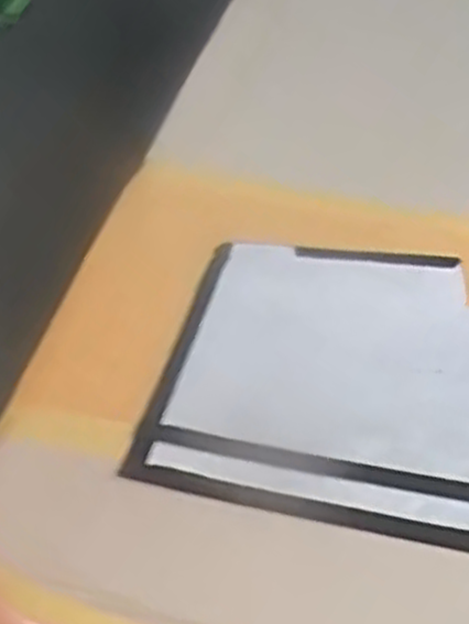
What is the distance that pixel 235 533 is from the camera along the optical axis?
322 mm

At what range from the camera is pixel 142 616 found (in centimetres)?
29.7

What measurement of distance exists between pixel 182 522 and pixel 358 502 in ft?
0.220

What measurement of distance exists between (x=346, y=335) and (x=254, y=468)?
87 millimetres

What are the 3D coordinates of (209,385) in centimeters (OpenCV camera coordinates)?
(-1.0, 3.1, 36.7)

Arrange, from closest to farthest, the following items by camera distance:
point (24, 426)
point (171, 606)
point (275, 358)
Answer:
point (171, 606) < point (24, 426) < point (275, 358)

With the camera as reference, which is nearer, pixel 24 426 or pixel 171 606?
pixel 171 606

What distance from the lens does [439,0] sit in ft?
4.048

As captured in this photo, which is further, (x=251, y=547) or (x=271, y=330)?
(x=271, y=330)

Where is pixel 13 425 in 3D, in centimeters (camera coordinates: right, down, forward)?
(-8.7, 4.5, 34.7)

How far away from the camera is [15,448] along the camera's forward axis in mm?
334

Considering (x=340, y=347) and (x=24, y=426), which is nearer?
(x=24, y=426)

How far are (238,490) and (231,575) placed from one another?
3.4 cm

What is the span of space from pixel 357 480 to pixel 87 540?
104mm

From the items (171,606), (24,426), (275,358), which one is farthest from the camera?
(275,358)

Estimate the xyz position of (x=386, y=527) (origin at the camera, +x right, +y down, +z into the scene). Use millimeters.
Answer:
(57, 81, 321)

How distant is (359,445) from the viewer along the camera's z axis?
347mm

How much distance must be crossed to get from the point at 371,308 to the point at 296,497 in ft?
0.369

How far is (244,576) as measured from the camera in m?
0.309

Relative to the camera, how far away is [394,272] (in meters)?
0.420

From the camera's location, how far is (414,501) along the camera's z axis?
0.327 metres

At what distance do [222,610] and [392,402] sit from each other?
11.6cm

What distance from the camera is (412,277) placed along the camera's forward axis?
0.416 metres
